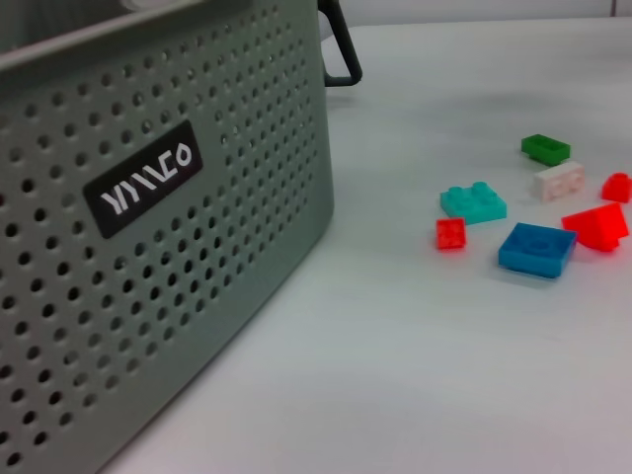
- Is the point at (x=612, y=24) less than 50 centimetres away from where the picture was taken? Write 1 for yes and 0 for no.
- 0
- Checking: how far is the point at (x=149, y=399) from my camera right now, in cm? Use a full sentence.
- The point at (x=149, y=399) appears at a camera distance of 24.7 centimetres.
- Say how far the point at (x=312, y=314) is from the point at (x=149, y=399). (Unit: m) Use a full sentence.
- The direct distance between the point at (x=312, y=314) and the point at (x=149, y=399) works out to 0.097 metres.
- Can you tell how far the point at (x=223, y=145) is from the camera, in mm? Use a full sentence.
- In this image, the depth of the point at (x=223, y=145) is roughly 262 millimetres.
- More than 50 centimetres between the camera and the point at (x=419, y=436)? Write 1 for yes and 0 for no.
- 0
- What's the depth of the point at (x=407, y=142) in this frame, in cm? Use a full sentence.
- The point at (x=407, y=142) appears at a camera distance of 49.2 centimetres.
